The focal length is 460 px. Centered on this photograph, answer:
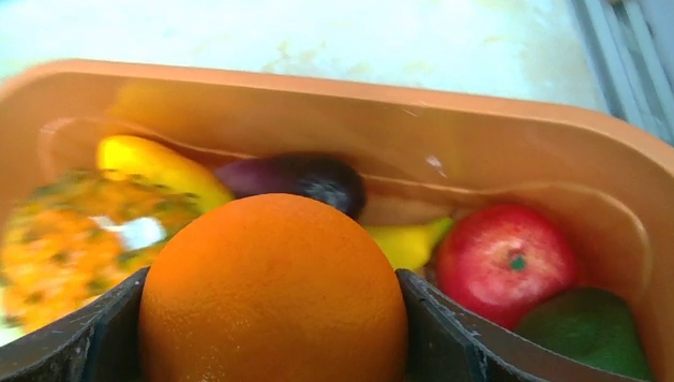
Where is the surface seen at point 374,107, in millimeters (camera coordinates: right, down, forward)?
(16, -37, 211)

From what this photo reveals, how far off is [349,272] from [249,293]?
0.025 meters

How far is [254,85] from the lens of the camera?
0.216 m

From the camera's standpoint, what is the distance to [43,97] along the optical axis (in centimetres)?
26.0

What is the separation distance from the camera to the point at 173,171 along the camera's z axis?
281 millimetres

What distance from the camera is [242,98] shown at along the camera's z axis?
0.759 ft

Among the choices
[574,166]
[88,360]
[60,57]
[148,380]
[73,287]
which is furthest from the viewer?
[60,57]

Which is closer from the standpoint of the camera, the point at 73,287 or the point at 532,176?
the point at 73,287

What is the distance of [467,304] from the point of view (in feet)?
0.846

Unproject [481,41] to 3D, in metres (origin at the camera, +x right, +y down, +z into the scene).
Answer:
(0.113, -0.118, 0.383)

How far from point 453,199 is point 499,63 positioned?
13.6cm

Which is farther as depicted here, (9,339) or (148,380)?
(9,339)

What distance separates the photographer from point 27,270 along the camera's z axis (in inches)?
7.43

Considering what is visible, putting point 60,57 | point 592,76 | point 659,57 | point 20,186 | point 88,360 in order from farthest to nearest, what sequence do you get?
point 60,57 > point 659,57 > point 592,76 > point 20,186 > point 88,360

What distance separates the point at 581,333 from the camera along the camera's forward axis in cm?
20.0

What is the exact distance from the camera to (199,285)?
0.104m

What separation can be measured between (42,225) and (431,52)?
0.311 meters

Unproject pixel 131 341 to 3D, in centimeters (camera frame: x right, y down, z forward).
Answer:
(-5.0, 3.7, 10.7)

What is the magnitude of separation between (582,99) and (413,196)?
155 millimetres

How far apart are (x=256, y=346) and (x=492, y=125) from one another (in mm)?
145

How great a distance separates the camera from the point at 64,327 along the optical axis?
8.8 cm

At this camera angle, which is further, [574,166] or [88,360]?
[574,166]

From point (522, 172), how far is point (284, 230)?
16.8cm
